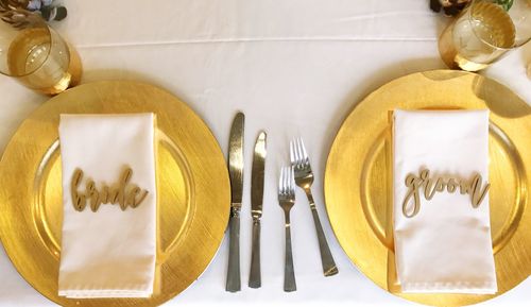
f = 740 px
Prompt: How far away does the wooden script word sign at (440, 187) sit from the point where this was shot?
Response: 100.5 centimetres

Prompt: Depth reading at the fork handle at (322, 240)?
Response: 103.5 centimetres

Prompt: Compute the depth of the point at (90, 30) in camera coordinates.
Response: 110.5 centimetres

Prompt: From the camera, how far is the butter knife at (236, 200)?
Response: 104.5 centimetres

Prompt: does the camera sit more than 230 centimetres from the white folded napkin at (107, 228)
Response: no

